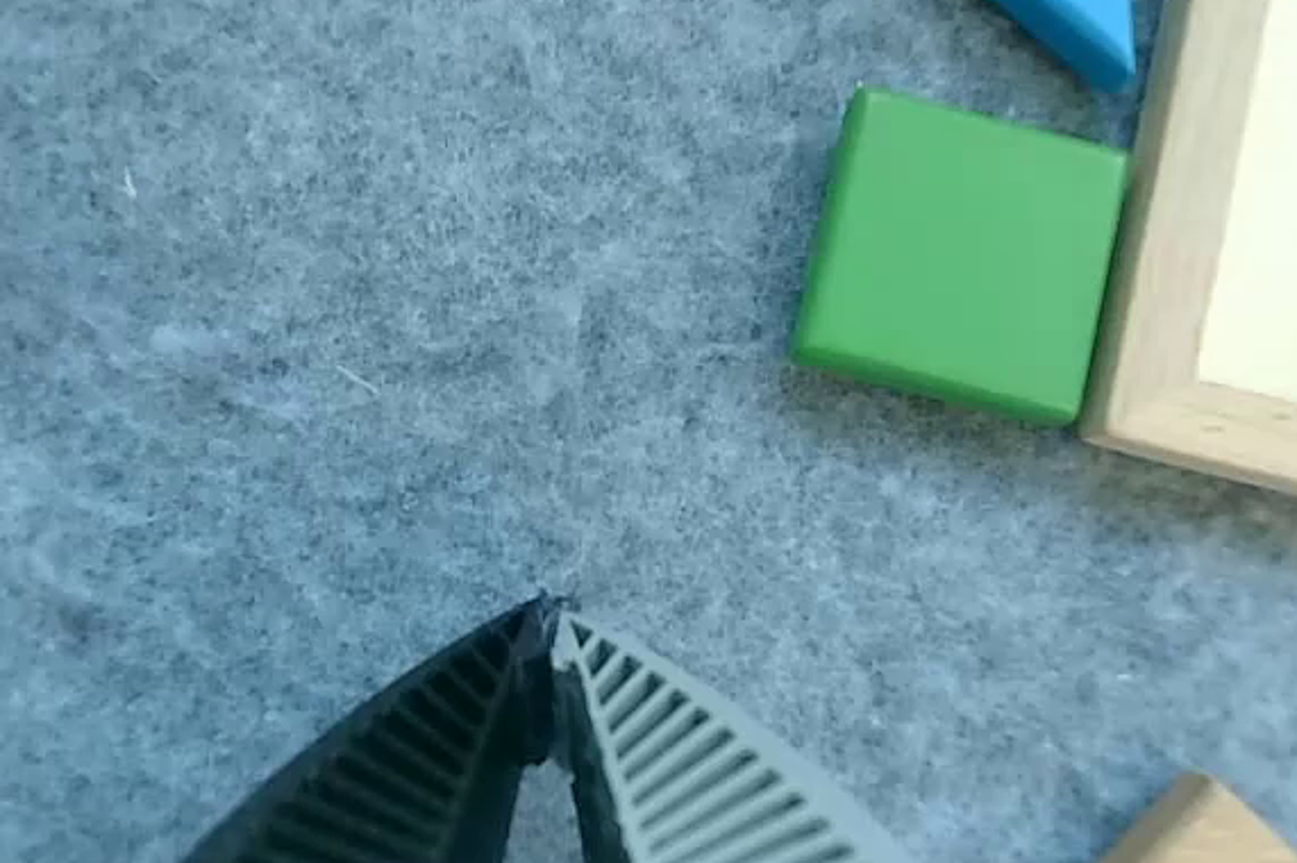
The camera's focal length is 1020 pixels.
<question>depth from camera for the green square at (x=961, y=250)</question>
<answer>I'd say 0.126 meters.</answer>
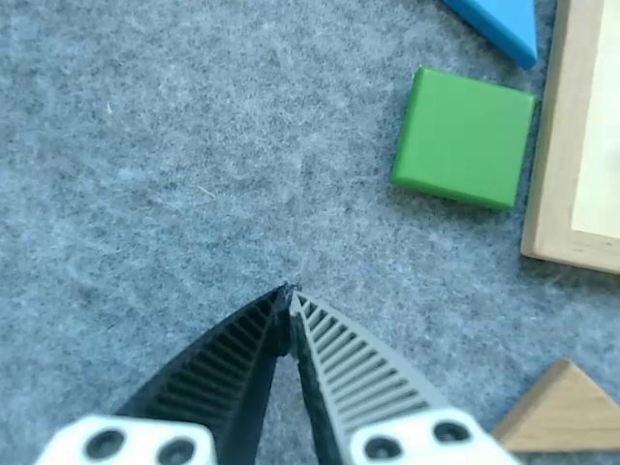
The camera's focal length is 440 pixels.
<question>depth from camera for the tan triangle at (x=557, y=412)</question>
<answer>I'd say 0.120 meters.</answer>
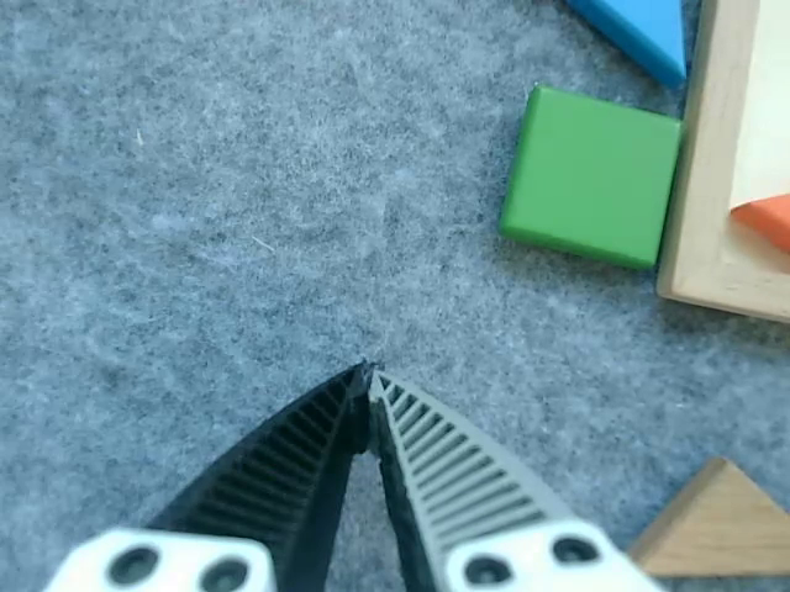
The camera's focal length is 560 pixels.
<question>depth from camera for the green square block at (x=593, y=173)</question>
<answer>I'd say 0.126 meters.</answer>
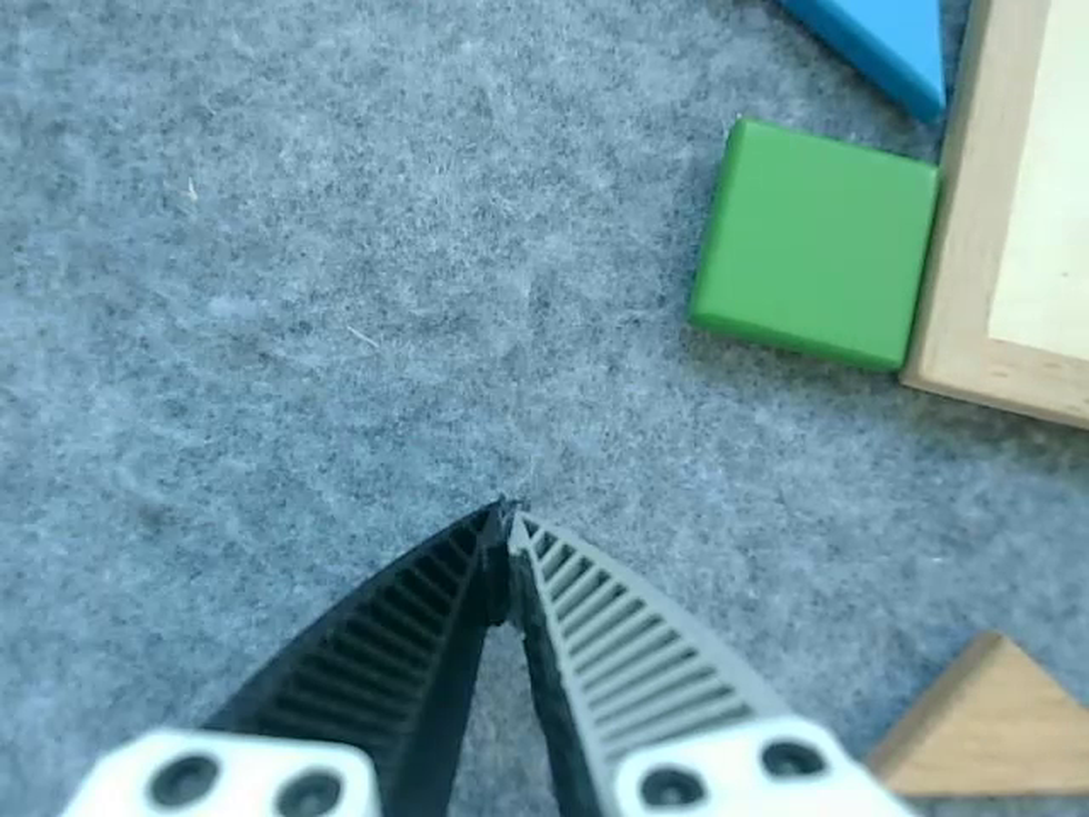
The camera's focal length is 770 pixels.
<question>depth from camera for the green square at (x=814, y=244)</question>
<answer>I'd say 0.125 meters.</answer>
